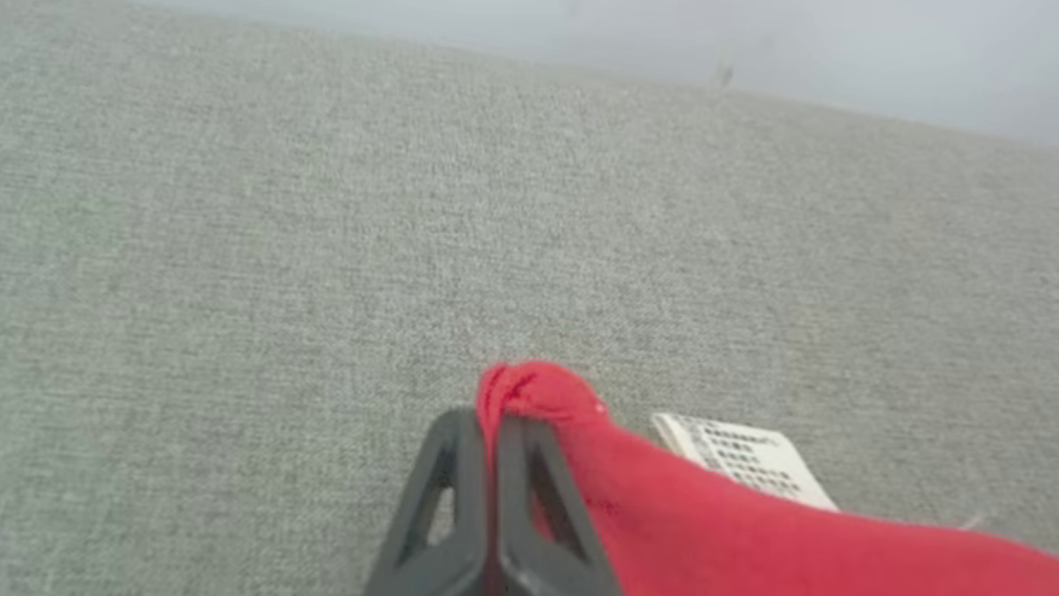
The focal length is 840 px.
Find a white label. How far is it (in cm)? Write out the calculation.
Pixel: (740, 460)
Edges: (655, 429), (813, 474)
Size in pixels = sqrt((813 - 655)**2 + (474 - 429)**2) = 164 px
Actual size ~ 3.2 cm
Depth = focal length * actual size / size in pixels = 840 * 3.2 / 164 = 16.4 cm
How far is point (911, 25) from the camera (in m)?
0.41
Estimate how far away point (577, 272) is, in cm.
18.2
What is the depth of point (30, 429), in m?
0.13
